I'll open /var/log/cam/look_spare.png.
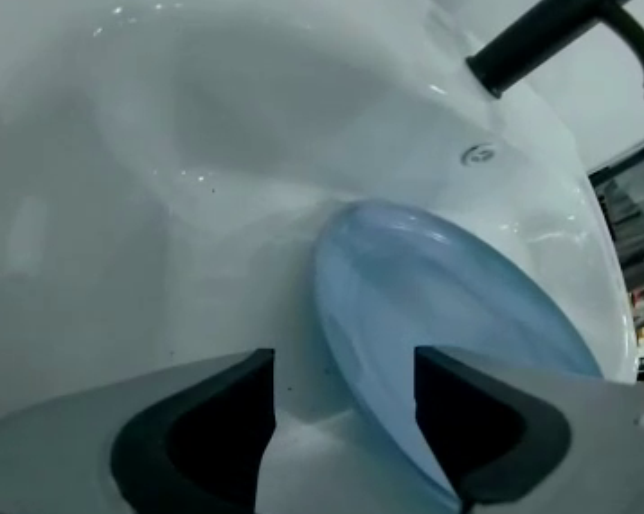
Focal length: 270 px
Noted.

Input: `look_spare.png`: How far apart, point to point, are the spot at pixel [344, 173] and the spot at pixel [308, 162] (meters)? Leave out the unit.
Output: 0.028
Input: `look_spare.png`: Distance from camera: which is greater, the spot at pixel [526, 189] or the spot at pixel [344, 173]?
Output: spot at pixel [526, 189]
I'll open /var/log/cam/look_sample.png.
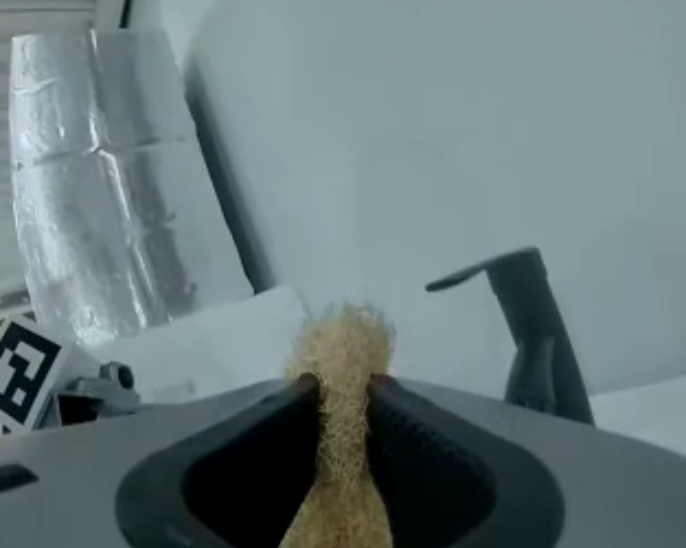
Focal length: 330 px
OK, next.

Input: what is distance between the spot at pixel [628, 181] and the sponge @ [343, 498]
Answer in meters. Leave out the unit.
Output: 0.313
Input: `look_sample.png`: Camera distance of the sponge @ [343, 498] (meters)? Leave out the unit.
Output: 0.110
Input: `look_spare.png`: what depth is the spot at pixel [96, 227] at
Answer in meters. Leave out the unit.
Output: 0.114
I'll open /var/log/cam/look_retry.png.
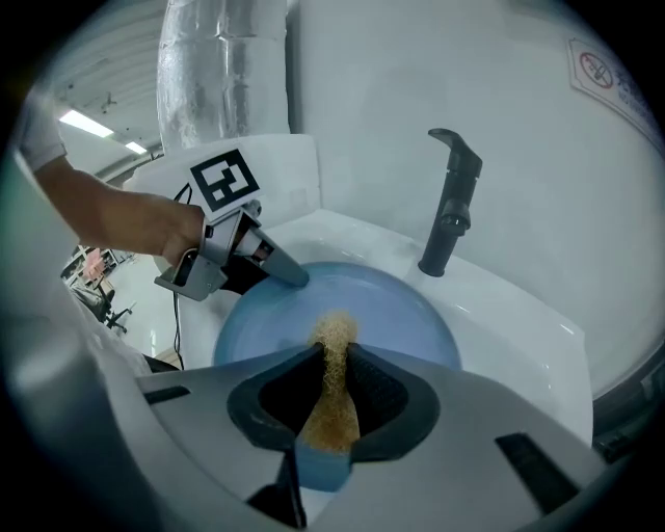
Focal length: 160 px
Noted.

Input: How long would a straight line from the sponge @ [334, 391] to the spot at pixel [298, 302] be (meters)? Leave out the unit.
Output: 0.122
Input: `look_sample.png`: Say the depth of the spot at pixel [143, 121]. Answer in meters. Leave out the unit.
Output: 0.536
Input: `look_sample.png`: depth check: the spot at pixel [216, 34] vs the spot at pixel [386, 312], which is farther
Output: spot at pixel [216, 34]
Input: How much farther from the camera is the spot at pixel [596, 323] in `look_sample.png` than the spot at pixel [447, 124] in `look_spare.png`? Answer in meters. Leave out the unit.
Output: 0.124
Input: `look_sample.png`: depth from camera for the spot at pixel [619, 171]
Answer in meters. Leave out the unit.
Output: 0.229
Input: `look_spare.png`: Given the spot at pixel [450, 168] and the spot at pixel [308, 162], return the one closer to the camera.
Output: spot at pixel [308, 162]
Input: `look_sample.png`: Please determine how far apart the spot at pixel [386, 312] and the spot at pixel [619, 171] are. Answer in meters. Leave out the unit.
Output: 0.328
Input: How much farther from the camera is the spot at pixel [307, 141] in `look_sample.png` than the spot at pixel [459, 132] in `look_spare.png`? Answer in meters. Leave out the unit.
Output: 0.320
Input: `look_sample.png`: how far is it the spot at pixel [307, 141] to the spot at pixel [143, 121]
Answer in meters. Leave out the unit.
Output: 0.350
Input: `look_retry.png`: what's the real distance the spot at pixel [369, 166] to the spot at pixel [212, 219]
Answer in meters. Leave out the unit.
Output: 0.351
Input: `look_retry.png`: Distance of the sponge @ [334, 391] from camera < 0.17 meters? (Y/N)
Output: Y
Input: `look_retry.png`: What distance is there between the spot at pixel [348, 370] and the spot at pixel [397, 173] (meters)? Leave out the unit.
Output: 0.361
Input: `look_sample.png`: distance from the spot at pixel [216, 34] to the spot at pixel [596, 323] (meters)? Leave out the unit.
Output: 0.836
